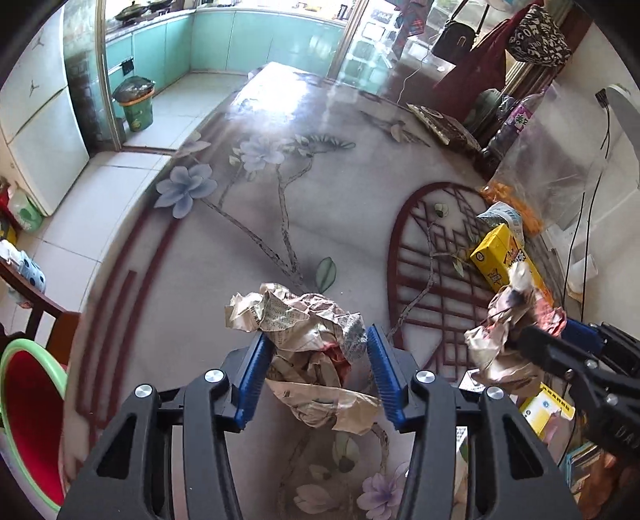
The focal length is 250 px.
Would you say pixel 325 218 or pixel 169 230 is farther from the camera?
pixel 325 218

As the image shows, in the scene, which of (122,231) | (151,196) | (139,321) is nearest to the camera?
(139,321)

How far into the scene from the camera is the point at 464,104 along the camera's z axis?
26.72 inches

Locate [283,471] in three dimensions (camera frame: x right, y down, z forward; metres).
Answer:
(-0.024, 0.132, 0.119)

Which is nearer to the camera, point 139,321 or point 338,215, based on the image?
point 139,321

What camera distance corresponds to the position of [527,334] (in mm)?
93

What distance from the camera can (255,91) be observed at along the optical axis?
0.974 feet

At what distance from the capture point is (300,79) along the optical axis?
35.3 cm

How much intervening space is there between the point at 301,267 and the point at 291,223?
0.04 meters

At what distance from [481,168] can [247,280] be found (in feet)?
1.56

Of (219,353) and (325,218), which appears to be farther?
(325,218)

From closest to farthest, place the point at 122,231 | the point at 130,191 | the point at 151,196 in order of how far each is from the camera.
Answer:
the point at 122,231, the point at 151,196, the point at 130,191

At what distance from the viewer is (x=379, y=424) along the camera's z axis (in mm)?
150

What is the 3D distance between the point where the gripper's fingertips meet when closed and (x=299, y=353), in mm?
21

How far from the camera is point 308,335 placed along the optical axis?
0.362ft

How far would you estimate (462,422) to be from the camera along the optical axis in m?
0.06

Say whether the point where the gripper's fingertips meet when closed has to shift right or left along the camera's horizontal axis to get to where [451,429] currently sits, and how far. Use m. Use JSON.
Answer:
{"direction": "right", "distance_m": 0.037}

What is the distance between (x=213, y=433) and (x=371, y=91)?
1.11m

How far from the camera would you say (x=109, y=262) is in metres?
0.14

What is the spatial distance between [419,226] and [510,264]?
0.12 meters

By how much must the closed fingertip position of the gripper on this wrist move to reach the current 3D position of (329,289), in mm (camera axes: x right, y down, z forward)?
(7, -19, 57)

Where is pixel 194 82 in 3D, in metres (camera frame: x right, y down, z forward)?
(-1.173, -1.733, 1.559)

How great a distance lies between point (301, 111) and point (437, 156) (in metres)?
0.23

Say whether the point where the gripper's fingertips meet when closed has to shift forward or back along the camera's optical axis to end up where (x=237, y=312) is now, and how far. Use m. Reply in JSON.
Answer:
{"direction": "back", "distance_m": 0.019}

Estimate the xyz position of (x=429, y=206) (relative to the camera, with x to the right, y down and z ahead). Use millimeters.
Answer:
(132, -76, 272)

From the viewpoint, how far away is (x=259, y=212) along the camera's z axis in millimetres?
201

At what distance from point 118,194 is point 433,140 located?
1398mm
